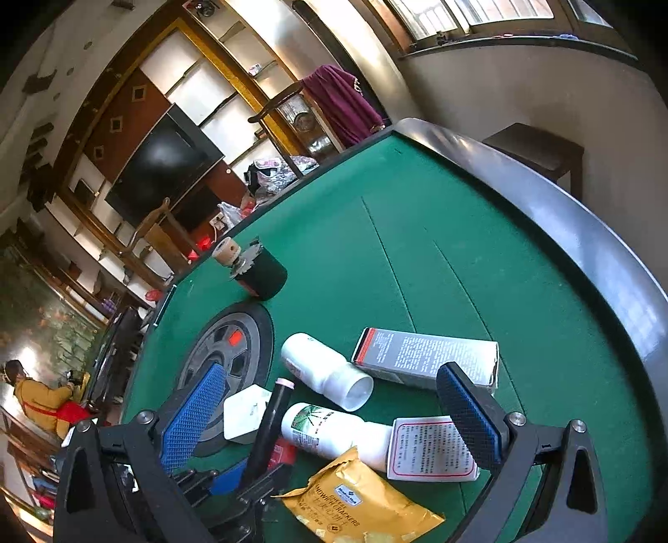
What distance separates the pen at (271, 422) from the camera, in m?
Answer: ~0.165 meters
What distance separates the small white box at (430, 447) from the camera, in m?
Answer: ~0.101 meters
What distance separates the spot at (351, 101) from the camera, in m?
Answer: ~0.846 meters
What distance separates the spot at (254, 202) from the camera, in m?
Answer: ~1.887 meters
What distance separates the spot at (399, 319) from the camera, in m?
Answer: ~0.203 meters
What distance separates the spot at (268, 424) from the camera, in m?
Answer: ~0.164 meters
